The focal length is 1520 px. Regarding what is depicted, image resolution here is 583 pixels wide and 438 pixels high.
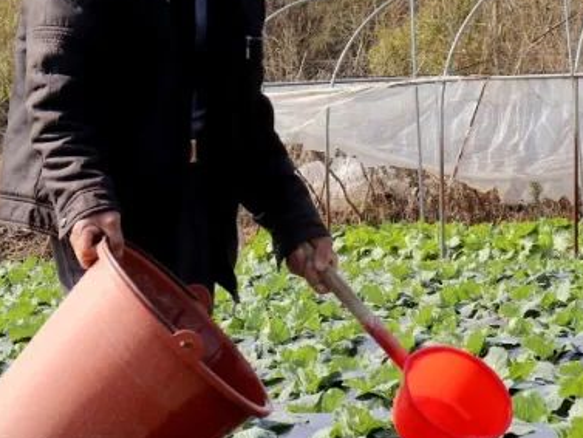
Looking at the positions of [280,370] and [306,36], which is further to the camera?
[306,36]

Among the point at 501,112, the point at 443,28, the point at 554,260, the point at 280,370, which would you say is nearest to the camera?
the point at 280,370

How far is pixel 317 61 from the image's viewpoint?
26269 mm

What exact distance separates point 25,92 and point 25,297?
5689mm

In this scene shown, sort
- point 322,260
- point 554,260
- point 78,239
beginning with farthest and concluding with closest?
point 554,260 → point 322,260 → point 78,239

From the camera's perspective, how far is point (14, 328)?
21.7 ft

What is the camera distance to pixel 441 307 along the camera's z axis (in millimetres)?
7099

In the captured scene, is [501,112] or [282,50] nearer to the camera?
[501,112]

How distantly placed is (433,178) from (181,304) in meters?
14.6

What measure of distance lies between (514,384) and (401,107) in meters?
10.2

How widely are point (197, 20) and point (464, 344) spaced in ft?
9.23

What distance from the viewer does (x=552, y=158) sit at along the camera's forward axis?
14984 mm

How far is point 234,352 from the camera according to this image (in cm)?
278

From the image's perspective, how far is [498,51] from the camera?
19.8 m

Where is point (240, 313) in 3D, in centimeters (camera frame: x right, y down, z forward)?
(-24, 43, 705)

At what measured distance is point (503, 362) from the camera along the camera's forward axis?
4.91 meters

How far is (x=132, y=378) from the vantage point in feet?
8.25

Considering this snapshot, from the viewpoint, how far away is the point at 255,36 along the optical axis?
306 centimetres

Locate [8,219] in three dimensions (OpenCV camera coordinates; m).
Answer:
(-0.54, 0.00, 2.87)

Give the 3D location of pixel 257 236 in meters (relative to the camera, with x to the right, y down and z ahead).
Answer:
(-0.31, 0.15, 13.78)

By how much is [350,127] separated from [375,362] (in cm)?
939

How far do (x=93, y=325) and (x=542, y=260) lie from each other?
25.9ft
